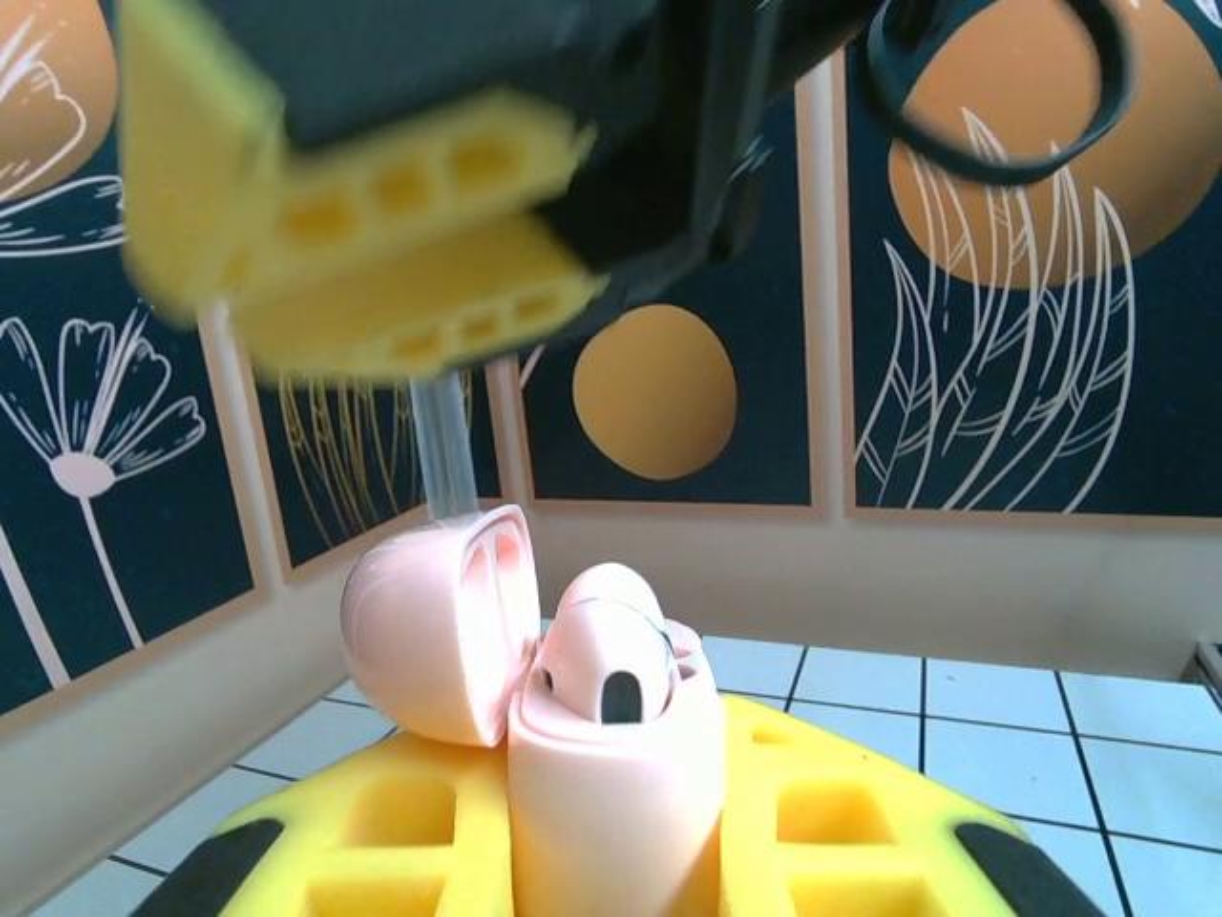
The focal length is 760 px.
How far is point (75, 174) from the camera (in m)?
0.513
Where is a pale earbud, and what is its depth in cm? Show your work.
Location: (604, 663)
Opposite edges: (556, 621), (676, 674)
Span in pixels = √((676 - 556)² + (674 - 621)²) = 131 px
Actual span ≈ 1.3 cm
Distance = focal length · actual span / span in pixels = 760 · 1.3 / 131 = 7.5 cm
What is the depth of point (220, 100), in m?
0.085
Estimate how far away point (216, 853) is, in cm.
6.0
